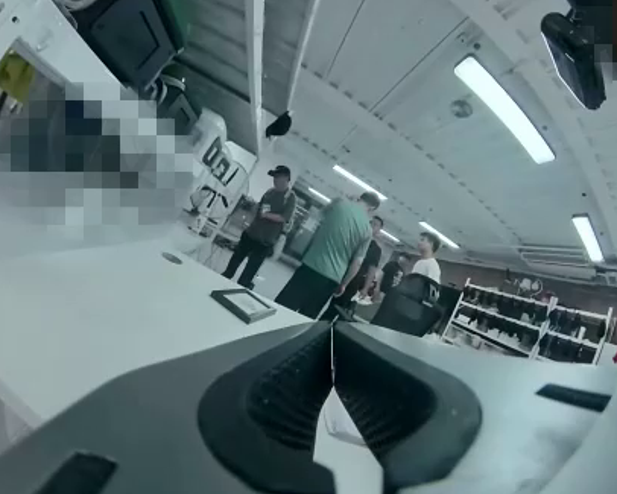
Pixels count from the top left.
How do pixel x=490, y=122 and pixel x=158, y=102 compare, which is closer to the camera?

Pixel x=158, y=102.

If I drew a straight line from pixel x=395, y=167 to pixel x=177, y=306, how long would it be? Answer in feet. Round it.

About 13 ft.

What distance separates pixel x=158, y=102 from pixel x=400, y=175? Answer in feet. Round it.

About 13 ft.

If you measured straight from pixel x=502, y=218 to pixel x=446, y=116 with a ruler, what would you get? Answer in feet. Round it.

About 8 ft.

